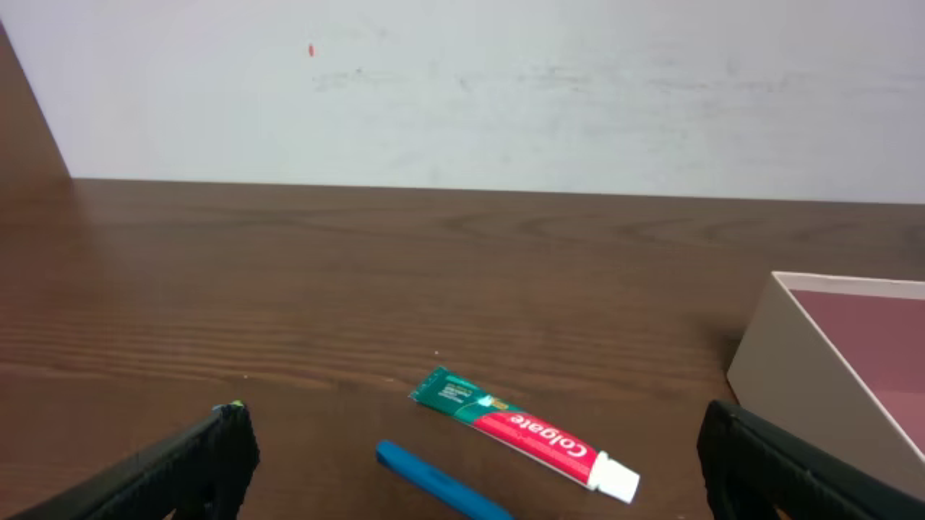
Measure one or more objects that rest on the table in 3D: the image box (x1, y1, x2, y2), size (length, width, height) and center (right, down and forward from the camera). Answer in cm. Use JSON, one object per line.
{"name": "red toothpaste tube", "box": [410, 367, 640, 503], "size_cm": [14.1, 2.4, 2.0], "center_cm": [3.3, 10.4, 28.2]}

